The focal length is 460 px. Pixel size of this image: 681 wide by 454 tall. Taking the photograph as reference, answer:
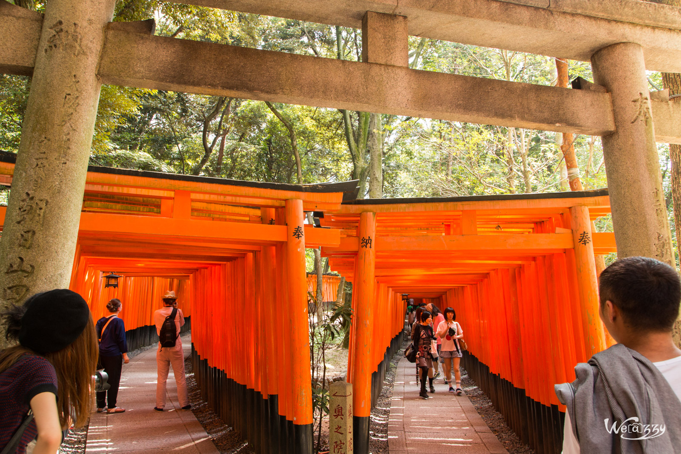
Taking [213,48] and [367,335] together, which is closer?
[213,48]

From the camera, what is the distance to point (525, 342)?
257 inches

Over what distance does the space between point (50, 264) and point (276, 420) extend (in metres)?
3.60

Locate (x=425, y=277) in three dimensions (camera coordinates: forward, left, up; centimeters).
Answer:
(976, -179, -106)

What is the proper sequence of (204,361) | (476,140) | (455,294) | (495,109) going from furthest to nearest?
(455,294) > (476,140) > (204,361) > (495,109)

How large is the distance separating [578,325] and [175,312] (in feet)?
18.7

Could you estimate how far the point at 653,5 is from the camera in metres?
3.96

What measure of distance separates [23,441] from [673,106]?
5.22m

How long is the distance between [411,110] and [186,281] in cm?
1815

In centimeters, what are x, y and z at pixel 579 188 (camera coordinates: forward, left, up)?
(932, -482, 77)

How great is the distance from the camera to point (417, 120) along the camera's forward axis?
1619 centimetres

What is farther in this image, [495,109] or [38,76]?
[495,109]

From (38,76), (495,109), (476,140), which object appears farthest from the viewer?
(476,140)

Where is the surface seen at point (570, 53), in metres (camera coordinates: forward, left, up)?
(4.11, -2.04, 1.54)

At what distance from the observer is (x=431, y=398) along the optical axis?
9273mm

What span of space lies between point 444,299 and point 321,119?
31.2ft

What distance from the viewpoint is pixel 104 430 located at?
6441 mm

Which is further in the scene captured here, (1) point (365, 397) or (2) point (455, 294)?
(2) point (455, 294)

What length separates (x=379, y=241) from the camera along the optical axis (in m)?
5.82

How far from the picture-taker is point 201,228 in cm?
449

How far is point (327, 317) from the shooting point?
6.80 meters

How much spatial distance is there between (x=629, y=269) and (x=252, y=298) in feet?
16.8

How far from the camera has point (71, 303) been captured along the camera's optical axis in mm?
1741
